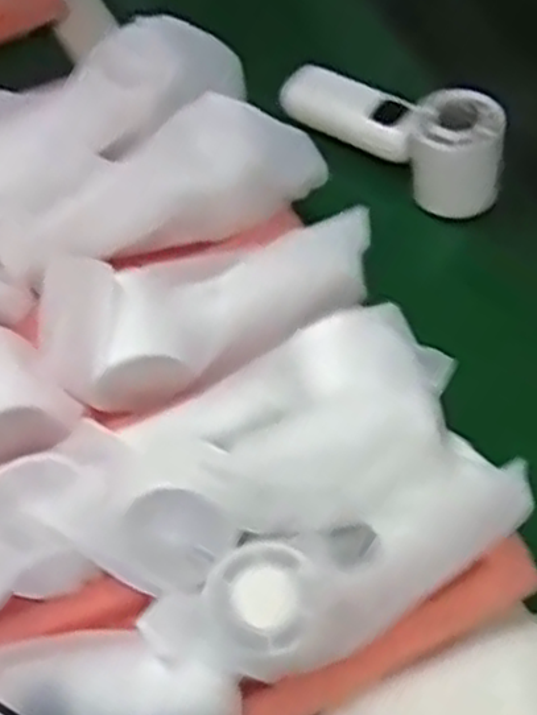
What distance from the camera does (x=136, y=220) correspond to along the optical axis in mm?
512

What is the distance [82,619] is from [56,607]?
0.045 ft

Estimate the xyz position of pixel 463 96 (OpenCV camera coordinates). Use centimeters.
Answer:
(12.0, -15.6, 56.3)

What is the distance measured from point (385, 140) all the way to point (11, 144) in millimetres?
232

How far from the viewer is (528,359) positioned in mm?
590

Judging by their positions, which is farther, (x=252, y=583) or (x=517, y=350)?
(x=517, y=350)

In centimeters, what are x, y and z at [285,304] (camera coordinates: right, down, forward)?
(0.9, -2.6, 46.5)

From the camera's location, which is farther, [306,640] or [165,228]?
[165,228]

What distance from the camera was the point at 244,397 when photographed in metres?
0.435

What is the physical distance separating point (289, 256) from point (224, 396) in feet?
0.266

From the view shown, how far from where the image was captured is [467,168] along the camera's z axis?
56.4 cm

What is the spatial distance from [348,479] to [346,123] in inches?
11.31

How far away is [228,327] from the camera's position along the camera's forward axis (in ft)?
1.536

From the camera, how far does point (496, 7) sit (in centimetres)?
87.0

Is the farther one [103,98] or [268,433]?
[103,98]

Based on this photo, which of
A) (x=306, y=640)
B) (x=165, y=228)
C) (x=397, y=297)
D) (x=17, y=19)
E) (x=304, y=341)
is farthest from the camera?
(x=17, y=19)

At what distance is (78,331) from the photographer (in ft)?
1.494

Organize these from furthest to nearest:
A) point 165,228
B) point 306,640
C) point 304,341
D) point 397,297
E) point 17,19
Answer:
1. point 17,19
2. point 397,297
3. point 165,228
4. point 304,341
5. point 306,640

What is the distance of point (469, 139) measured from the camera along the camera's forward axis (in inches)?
21.90

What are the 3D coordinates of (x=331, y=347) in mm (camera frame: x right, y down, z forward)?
(31, -3, 430)

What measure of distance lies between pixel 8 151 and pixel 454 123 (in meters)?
0.266

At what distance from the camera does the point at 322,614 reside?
0.376 m

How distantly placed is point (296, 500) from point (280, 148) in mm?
214
